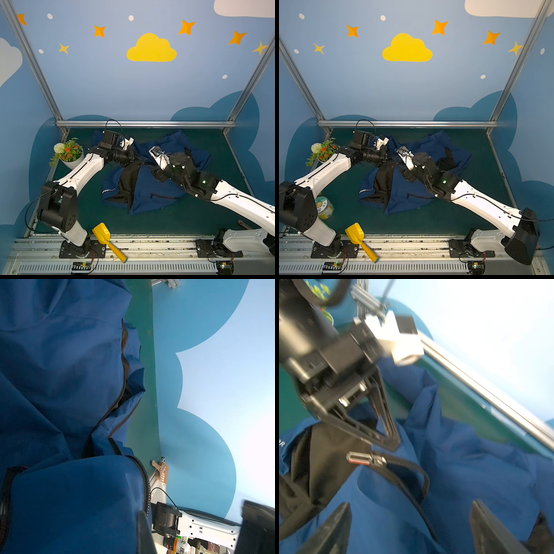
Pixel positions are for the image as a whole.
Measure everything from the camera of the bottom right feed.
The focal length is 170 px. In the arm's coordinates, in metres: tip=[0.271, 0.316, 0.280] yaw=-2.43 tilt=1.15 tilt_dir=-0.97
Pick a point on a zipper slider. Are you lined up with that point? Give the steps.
Zipper slider: at (374, 459)
Where the gripper would land if lowered vertically: (368, 543)
Error right in the picture ≈ -0.017 m (as if seen from straight overhead; perspective puts the point's pixel right of the landing spot)
Error up in the picture ≈ 0.053 m
Picture right, in the arm's axes = (cos(yaw), sin(yaw)) = (cos(-2.43), sin(-2.43)) = (-0.757, -0.653)
Picture up, in the arm's axes = (-sin(yaw), cos(yaw)) = (0.653, -0.757)
Move = error right × picture right + error up × picture up = -0.017 × (-0.757, -0.653) + 0.053 × (0.653, -0.757) = (0.047, -0.029) m
New position = tip + move = (0.271, 0.316) + (0.047, -0.029) = (0.318, 0.287) m
Distance to move = √(0.047² + (-0.029)²) = 0.055 m
Lined up (within 0.02 m)? 0.055 ≥ 0.02, so no
